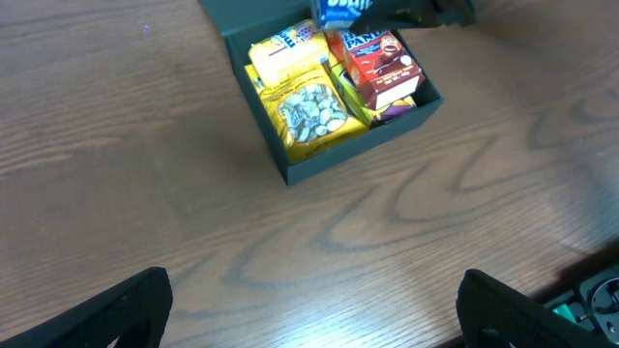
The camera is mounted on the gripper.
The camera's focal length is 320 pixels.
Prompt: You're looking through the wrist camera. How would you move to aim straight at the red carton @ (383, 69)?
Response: 79 mm right / 24 mm up

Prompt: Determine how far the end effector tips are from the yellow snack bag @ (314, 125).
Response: 310 mm

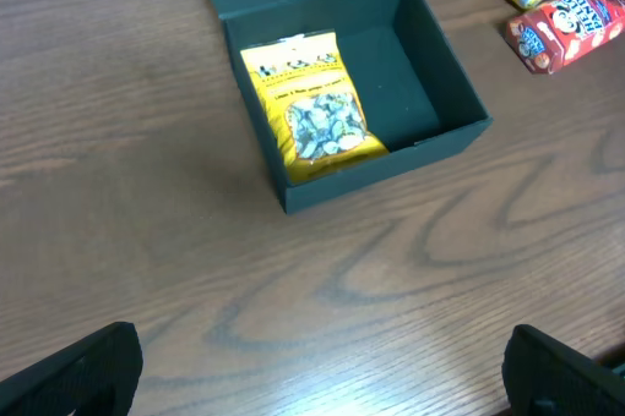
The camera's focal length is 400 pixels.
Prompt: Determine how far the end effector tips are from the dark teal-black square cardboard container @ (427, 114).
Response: 396 mm

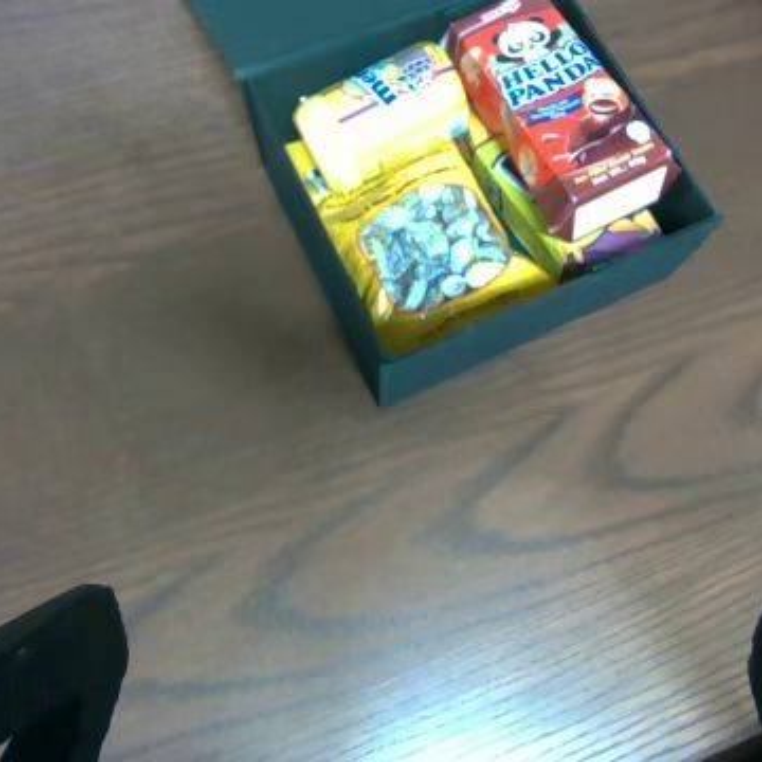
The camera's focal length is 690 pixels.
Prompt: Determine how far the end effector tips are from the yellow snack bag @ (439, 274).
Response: 310 mm

